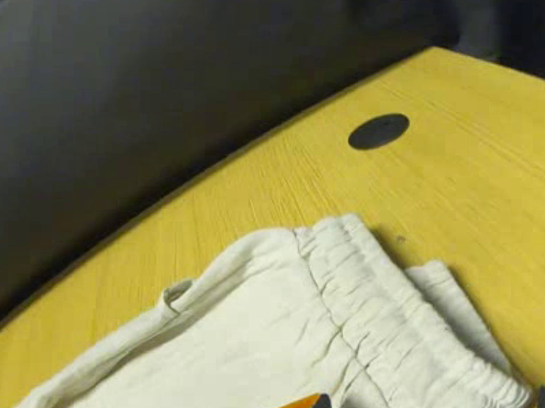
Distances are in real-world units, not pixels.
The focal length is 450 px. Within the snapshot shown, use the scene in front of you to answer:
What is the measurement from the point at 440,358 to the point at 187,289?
0.501ft

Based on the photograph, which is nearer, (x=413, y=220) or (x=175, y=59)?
(x=413, y=220)

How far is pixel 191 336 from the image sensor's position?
0.236 meters

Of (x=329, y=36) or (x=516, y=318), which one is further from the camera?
(x=329, y=36)

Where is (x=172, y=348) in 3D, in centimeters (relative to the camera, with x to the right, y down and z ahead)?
(-6.3, 9.1, 23.8)

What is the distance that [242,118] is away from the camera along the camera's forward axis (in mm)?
471

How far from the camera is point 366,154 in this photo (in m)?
0.335

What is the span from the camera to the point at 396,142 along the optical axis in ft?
1.071

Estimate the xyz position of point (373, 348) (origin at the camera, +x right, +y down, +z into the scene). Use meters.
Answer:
(0.036, 0.064, 0.158)

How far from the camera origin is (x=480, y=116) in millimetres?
299

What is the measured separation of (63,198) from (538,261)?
0.477 metres

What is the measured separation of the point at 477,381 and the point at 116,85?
0.420 meters

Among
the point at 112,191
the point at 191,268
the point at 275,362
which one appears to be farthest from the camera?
the point at 112,191

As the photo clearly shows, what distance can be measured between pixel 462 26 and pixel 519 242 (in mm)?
392

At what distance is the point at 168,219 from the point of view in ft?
1.459

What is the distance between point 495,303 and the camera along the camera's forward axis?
0.164m

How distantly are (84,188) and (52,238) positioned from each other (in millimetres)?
92

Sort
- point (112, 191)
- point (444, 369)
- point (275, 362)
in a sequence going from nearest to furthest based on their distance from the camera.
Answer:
1. point (444, 369)
2. point (275, 362)
3. point (112, 191)

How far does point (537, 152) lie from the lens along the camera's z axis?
233 millimetres

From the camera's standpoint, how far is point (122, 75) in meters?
0.406

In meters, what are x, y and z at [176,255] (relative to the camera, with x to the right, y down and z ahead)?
(-0.084, 0.048, 0.369)

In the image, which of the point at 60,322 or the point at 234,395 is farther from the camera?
the point at 60,322

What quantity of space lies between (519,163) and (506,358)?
0.150 meters
